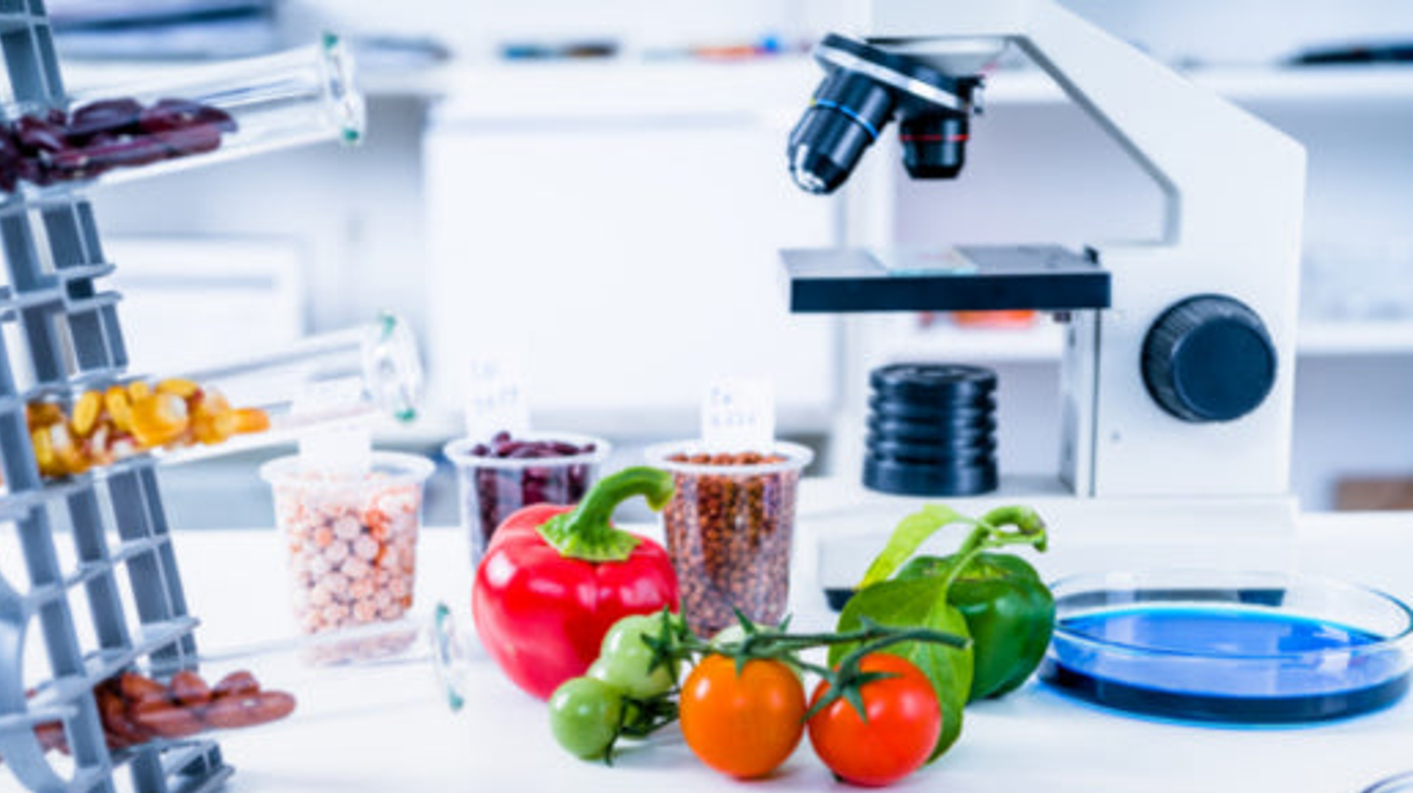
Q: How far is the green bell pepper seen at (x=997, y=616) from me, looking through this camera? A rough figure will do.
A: around 66 cm
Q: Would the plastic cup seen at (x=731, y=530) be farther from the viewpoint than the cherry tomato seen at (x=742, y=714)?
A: yes
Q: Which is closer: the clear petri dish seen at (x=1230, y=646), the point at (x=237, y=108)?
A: the point at (x=237, y=108)
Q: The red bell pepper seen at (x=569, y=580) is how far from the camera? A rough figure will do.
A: around 68 cm
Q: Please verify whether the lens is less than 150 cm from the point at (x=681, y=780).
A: yes
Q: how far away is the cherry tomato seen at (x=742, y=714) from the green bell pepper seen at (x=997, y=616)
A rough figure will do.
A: around 9 cm
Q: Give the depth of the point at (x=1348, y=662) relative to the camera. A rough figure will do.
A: around 67 cm
